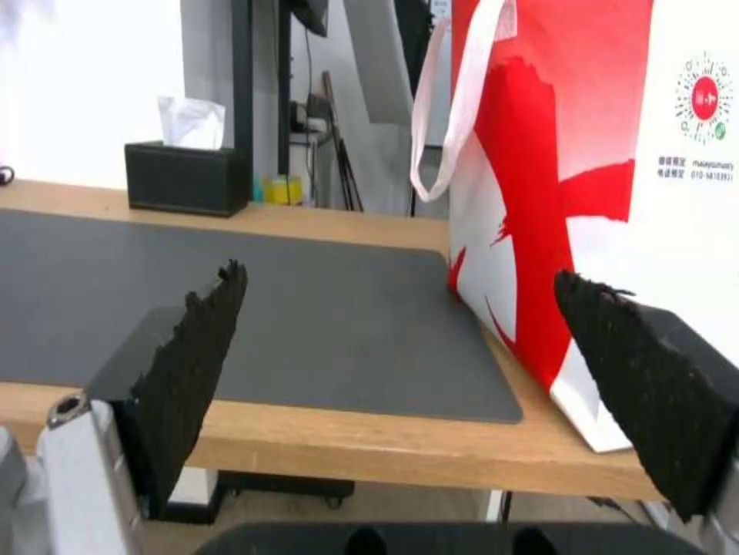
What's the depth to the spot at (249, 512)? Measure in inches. 47.9 inches
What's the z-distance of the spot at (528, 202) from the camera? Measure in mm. 297 millimeters
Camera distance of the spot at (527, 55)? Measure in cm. 28.0 centimeters
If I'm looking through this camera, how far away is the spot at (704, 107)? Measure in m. 0.250 meters
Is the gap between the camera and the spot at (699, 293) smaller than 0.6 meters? yes
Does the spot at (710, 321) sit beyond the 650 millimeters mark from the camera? no
